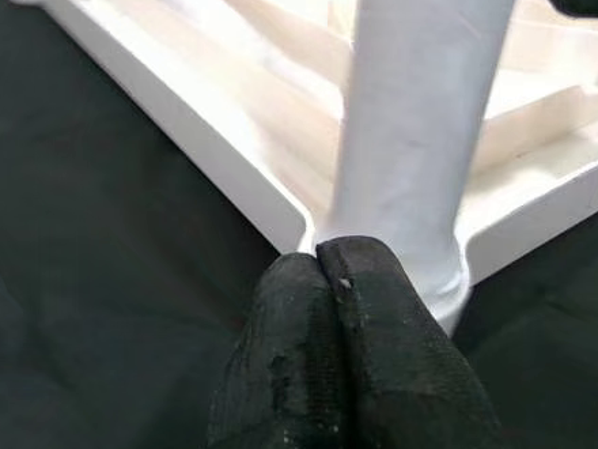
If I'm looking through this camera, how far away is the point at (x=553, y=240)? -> About 225 mm from the camera.
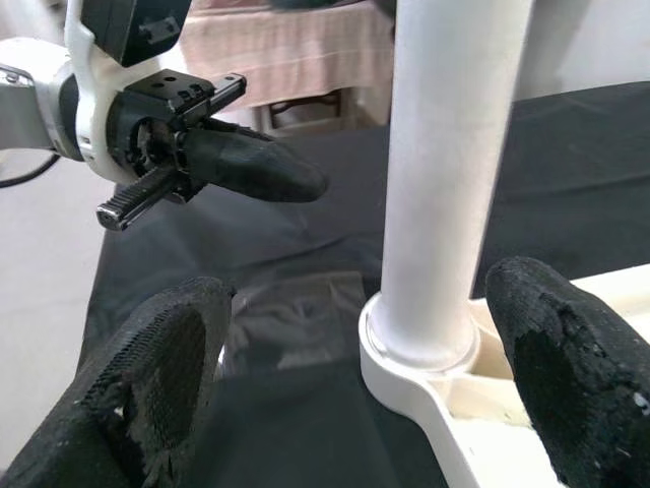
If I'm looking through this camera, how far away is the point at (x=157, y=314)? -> About 73 mm from the camera.
